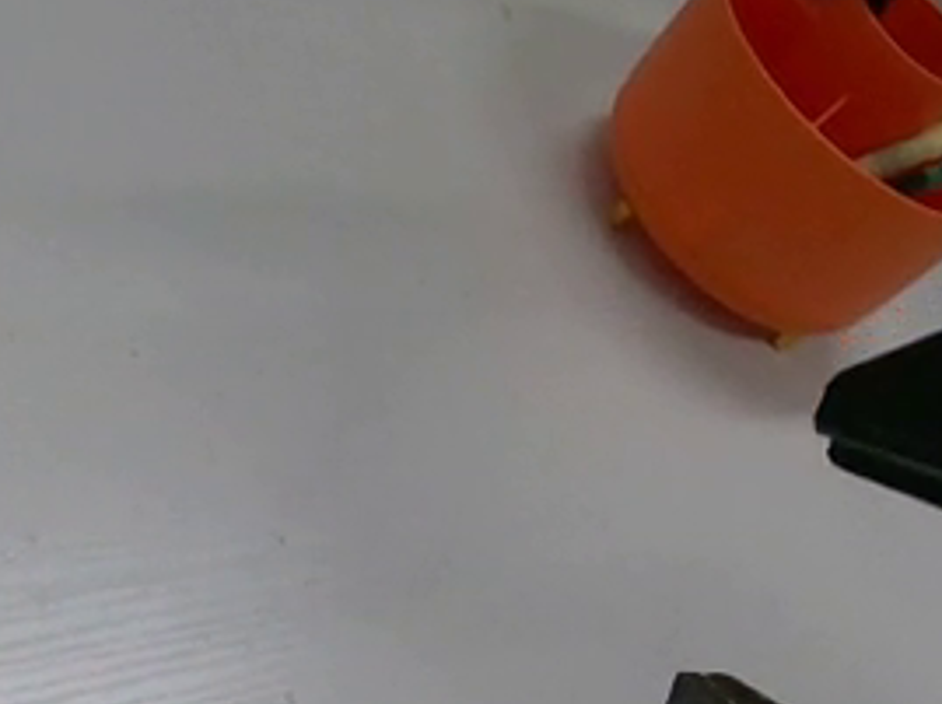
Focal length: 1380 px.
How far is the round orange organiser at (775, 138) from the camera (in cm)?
54.4
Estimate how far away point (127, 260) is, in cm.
43.3
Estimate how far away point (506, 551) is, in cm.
44.9
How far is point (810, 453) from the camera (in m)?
0.56
